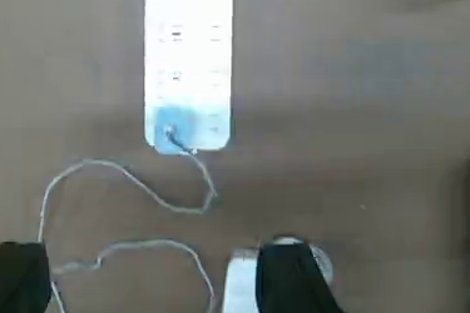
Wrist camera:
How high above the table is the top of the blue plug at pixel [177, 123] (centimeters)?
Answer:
2.1 cm
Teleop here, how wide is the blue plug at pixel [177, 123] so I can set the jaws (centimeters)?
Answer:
3.7 cm
